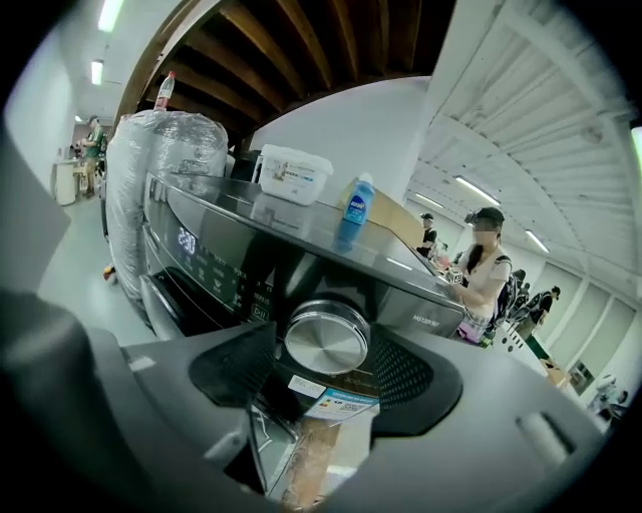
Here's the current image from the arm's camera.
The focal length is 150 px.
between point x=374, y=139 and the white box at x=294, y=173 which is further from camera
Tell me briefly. Point x=374, y=139 is the farther one.
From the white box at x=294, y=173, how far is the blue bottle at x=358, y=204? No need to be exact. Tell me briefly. The distance is about 6 inches.
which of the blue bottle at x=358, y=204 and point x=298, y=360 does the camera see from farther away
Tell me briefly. Farther: the blue bottle at x=358, y=204
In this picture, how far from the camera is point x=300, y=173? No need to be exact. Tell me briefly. Estimated at 11 inches.
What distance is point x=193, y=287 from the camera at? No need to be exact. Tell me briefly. 6 inches.
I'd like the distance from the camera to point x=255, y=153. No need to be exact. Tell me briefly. I'd say 39 inches.
